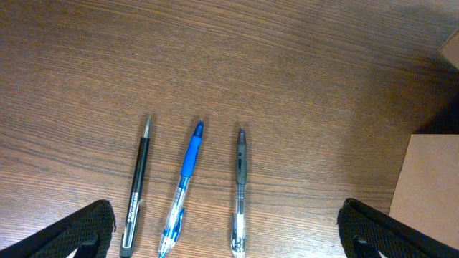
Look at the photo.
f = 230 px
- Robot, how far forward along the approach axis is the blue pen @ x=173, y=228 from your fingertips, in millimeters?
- 90 mm
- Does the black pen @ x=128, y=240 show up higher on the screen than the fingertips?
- no
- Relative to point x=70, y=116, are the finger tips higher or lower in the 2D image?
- lower
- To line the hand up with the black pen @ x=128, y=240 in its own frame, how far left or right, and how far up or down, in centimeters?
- 9.7 cm to the left and 12.0 cm down
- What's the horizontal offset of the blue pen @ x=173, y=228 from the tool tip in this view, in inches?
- 2.2 in to the left
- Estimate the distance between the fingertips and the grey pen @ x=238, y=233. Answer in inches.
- 6.1 in
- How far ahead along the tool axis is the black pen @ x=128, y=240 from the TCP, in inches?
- 3.2 in
